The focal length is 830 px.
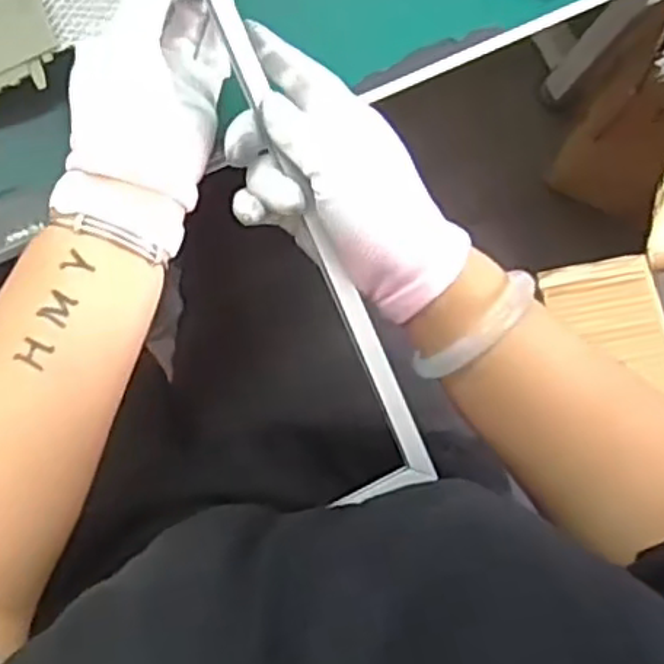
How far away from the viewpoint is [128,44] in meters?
0.410

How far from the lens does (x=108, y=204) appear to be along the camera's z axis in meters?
0.396

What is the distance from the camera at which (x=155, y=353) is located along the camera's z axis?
2.279ft

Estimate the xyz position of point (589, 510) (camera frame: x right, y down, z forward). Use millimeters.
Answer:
(124, 85, 440)

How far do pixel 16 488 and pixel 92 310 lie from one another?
85mm

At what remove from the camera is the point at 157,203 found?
40.7 cm

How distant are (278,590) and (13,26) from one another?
32.2 centimetres

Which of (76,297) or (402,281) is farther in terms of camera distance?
(402,281)

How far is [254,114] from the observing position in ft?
1.407

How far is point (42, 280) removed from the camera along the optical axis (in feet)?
1.235

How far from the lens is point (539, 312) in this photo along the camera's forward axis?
0.439 metres

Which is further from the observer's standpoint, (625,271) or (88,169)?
(625,271)

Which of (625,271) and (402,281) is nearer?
(402,281)

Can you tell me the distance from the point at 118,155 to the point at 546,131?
105.8cm

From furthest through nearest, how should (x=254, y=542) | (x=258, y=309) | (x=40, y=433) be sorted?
(x=258, y=309) → (x=40, y=433) → (x=254, y=542)

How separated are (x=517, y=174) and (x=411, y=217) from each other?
99.2 centimetres

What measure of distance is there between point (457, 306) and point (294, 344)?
0.161 m

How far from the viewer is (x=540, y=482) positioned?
17.67 inches

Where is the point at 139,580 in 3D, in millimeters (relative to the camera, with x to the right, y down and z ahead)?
(-73, 92, 318)

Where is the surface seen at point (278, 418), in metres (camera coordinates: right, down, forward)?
(-0.036, 0.056, 0.559)

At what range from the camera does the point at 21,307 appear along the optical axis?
1.228 ft

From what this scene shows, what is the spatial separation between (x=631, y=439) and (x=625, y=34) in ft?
2.742

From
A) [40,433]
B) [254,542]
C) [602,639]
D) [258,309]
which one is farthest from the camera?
[258,309]
